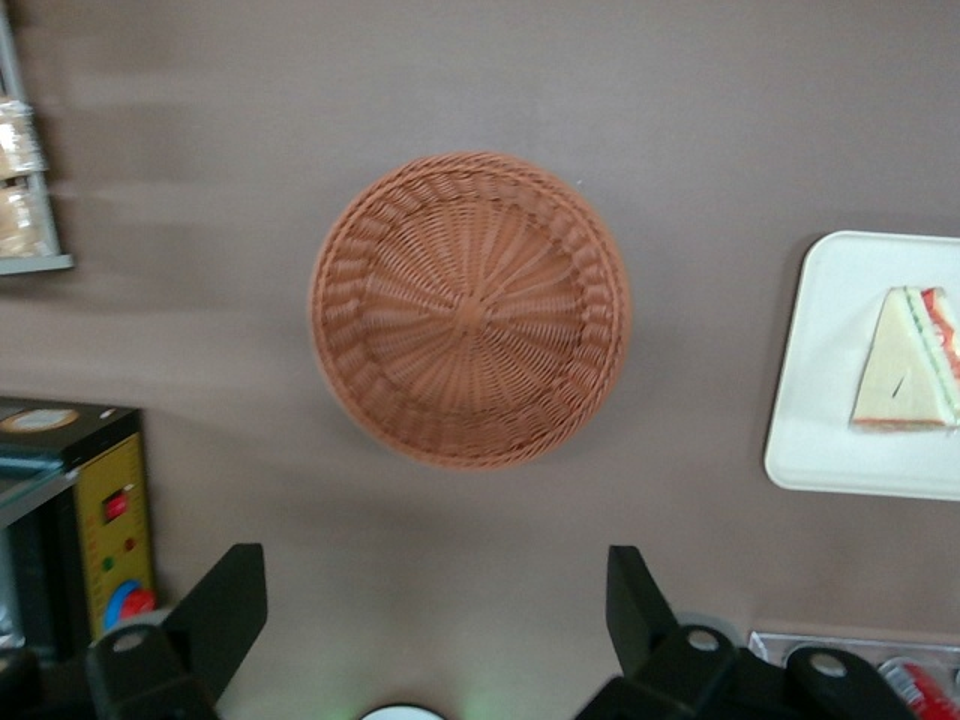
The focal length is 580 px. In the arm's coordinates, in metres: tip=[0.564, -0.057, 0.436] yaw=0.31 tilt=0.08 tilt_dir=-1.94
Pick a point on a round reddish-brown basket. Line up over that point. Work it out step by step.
Round reddish-brown basket: at (471, 296)
Where the gripper would land: (489, 324)
Offset right in the image ~ -0.017 m
Offset up in the image ~ 0.029 m
Image right, in the arm's axes = (cos(yaw), sin(yaw)) = (cos(0.31), sin(0.31)) = (0.952, 0.305)
Image up, in the arm's axes = (-sin(yaw), cos(yaw)) = (-0.305, 0.952)
Move = offset right * image right + offset up * image up = -0.017 * (0.952, 0.305) + 0.029 * (-0.305, 0.952) = (-0.025, 0.022) m
Goal = tip + move = (0.564, -0.057) + (-0.025, 0.022) = (0.539, -0.035) m
Distance to move = sqrt((-0.025)**2 + 0.022**2) = 0.033 m
Lined up already (within 0.02 m)? 0.033 >= 0.02, so no
